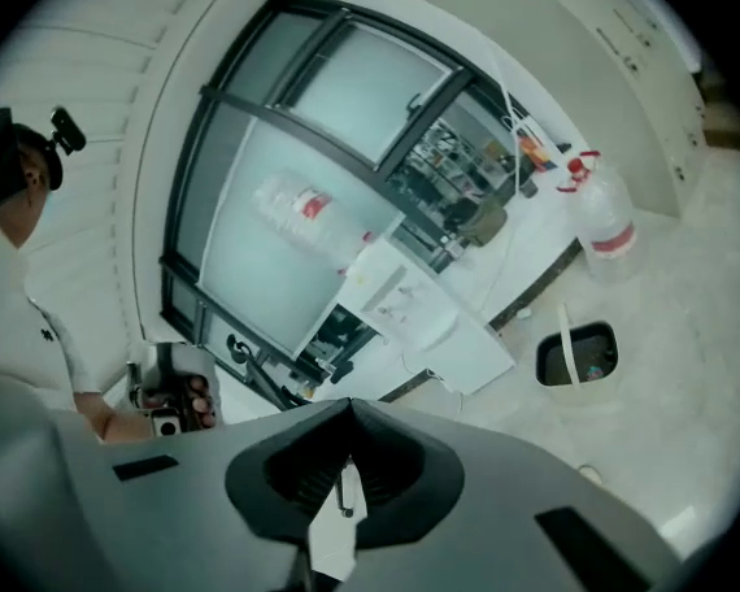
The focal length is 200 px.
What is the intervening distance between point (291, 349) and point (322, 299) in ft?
2.24

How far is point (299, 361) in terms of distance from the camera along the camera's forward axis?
176.0 cm

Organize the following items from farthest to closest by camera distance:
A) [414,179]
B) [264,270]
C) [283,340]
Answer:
[283,340], [264,270], [414,179]

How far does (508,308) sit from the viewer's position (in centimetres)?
95.0

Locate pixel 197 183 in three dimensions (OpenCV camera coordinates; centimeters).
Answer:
(-143.0, -98.2, 118.3)

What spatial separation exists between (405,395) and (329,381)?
758mm

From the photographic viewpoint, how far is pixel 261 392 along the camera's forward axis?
6.717 feet

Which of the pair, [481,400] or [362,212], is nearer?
[481,400]

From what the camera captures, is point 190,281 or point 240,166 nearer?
point 240,166

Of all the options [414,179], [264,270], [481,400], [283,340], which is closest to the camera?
[481,400]

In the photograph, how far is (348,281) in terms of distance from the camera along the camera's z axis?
723 millimetres

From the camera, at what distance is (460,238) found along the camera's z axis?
1.11 metres

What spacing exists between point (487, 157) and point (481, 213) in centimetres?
66.8

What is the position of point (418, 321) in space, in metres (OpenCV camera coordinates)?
(0.193, 0.099, 0.764)

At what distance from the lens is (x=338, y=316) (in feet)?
5.11

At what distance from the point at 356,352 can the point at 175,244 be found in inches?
83.42

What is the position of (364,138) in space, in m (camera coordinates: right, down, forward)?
(-0.018, -0.909, 0.965)

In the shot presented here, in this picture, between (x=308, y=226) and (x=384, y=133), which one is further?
(x=384, y=133)

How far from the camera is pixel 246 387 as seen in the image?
1.97 meters

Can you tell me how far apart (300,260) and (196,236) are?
114.8 centimetres

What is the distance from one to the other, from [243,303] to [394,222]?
4.737ft

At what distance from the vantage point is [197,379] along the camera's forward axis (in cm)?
15.3

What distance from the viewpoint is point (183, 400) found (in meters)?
0.14
